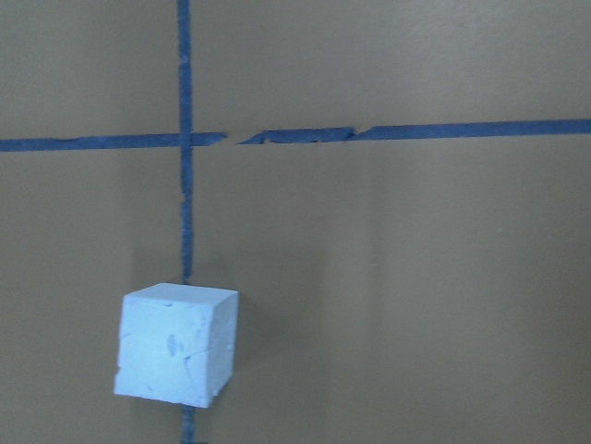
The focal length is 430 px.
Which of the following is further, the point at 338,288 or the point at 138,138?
the point at 138,138

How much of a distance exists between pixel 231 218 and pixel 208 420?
0.15 m

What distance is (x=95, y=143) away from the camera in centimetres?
33.2

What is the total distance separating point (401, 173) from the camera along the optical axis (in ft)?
0.99

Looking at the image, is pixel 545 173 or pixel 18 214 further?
pixel 18 214

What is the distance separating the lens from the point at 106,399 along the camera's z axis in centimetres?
32.5

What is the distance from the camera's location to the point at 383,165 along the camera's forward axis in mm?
305

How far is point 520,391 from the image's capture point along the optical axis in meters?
0.29

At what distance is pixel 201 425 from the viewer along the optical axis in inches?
12.44

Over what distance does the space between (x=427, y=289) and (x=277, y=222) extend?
11.6 centimetres

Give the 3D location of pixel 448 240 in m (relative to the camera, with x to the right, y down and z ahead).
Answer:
(0.106, 0.014, 0.298)

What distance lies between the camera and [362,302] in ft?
1.00

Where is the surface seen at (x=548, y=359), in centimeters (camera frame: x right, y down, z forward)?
(17.1, 9.4, 28.8)

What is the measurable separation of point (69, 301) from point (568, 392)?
36.6 centimetres

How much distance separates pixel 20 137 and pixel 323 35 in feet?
0.82

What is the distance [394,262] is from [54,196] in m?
0.27

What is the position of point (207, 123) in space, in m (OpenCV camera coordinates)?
(-0.067, -0.073, 0.321)

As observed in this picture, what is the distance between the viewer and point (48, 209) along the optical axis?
1.100 feet

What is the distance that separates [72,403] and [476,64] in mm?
391

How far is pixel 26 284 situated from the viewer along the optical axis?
0.34 metres
